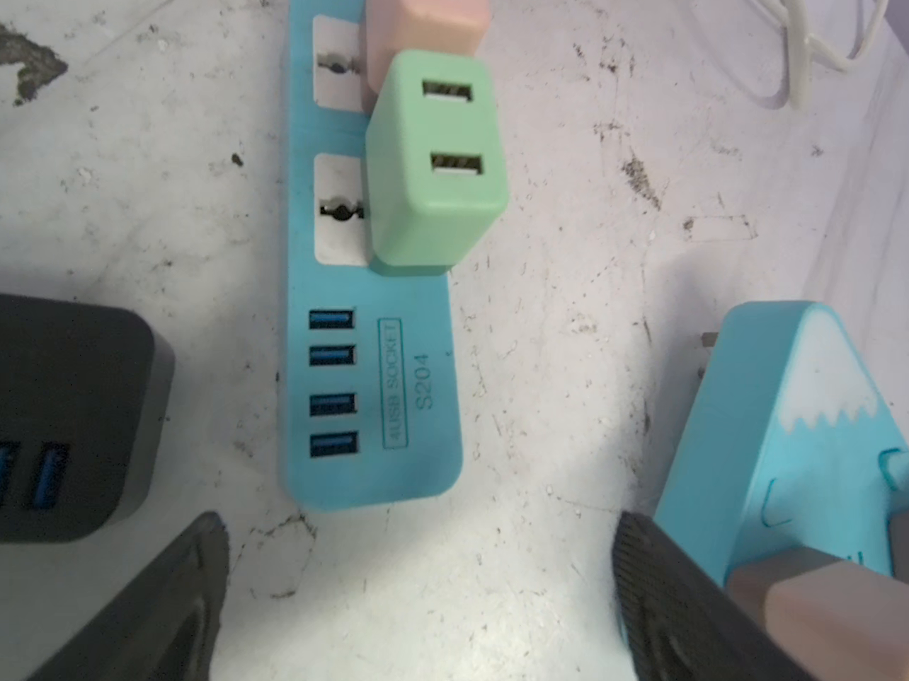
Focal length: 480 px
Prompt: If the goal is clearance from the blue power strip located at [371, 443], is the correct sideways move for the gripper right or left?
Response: Right.

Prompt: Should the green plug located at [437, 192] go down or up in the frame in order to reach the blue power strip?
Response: Down.

